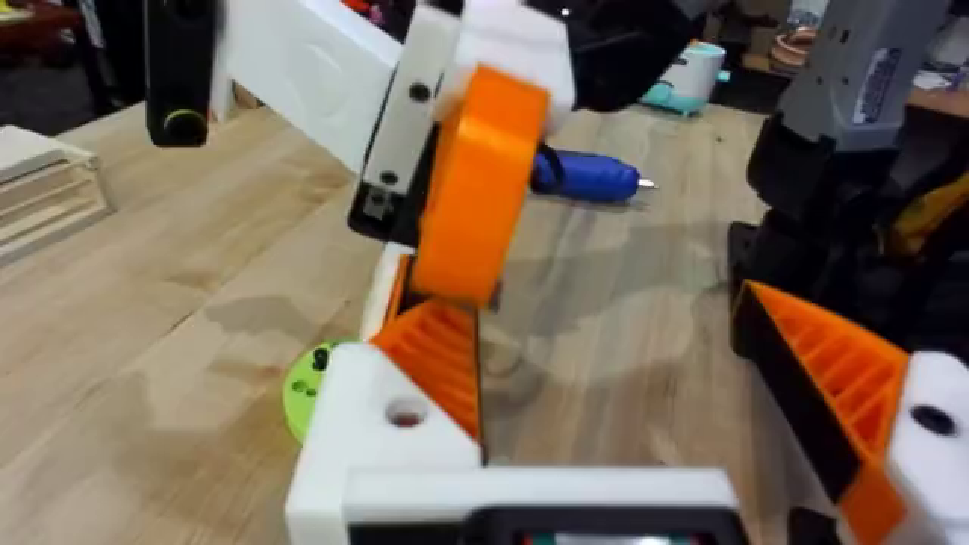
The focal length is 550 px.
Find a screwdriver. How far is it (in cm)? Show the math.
Pixel: (597, 179)
Endpoints: (590, 200), (597, 155)
Size in the image = sqrt((597 - 590)**2 + (200 - 155)**2) = 46 px
Real size ~ 4.6 cm
Depth = focal length * real size / size in the image = 550 * 4.6 / 46 = 55.0 cm
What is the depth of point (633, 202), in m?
0.591
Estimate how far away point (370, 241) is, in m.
0.486
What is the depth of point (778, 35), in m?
1.467
